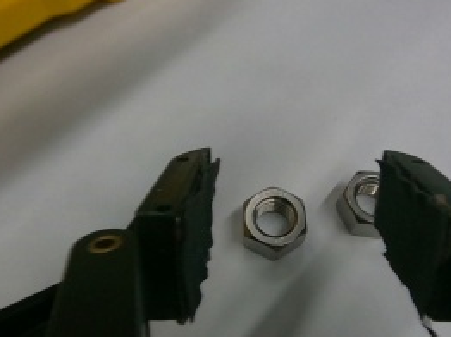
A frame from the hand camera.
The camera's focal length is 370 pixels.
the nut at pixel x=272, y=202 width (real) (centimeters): 2.0
